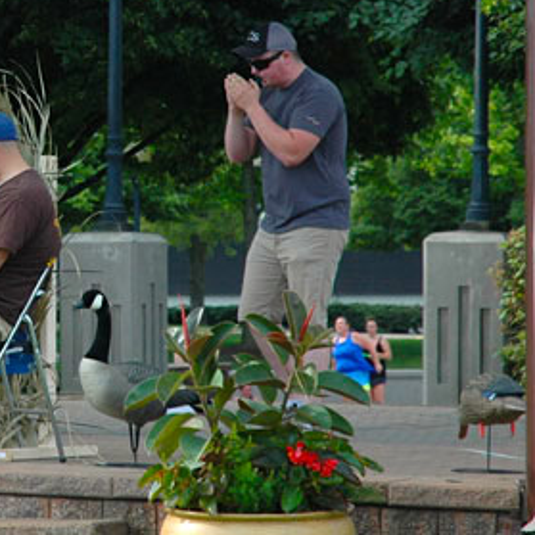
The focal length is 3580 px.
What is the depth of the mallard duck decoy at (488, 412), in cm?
1418.7
